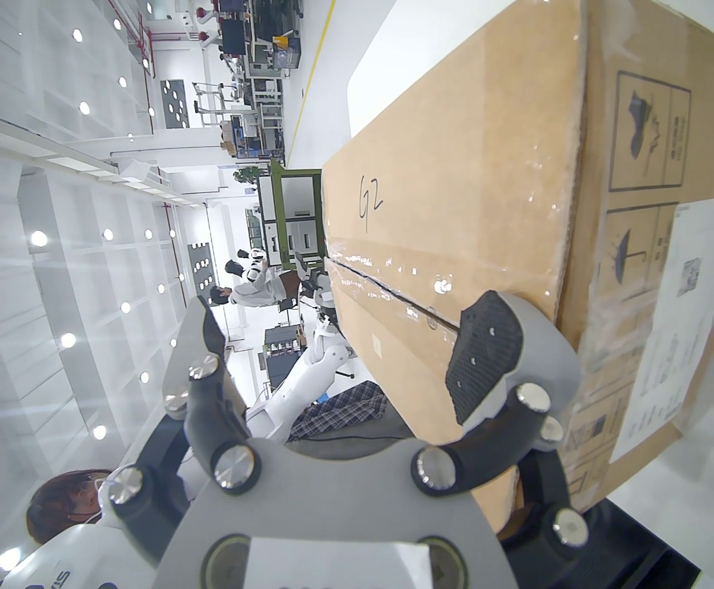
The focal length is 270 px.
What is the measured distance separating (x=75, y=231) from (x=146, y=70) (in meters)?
4.12

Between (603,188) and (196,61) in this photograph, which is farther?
(196,61)

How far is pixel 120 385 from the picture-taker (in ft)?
18.82

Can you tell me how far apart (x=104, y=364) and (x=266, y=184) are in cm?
635.2

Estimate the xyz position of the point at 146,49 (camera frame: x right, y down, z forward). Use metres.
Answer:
(-4.626, -5.529, 5.622)

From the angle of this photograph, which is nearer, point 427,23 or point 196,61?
point 427,23

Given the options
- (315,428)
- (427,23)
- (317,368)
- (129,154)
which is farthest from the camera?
(129,154)

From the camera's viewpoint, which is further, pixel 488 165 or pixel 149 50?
pixel 149 50

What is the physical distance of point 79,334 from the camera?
5.09 meters

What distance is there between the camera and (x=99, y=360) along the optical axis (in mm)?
5369

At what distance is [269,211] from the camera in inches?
72.91

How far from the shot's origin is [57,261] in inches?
188.92

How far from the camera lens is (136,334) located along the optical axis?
6.28 m

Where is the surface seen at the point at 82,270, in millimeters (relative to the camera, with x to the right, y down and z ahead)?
(-5480, -324, 5263)

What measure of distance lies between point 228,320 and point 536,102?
6.92 m

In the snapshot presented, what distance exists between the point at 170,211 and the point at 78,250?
239.9 centimetres

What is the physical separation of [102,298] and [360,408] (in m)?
7.21

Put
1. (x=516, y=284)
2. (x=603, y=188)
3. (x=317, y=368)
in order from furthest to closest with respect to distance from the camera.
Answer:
(x=317, y=368) > (x=516, y=284) > (x=603, y=188)

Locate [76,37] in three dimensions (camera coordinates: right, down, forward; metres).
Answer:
(-4.957, -4.613, 4.169)

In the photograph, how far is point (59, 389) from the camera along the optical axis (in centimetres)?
455.6

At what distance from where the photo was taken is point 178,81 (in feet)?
19.21

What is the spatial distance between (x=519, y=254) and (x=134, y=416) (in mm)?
8215

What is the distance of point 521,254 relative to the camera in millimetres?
96
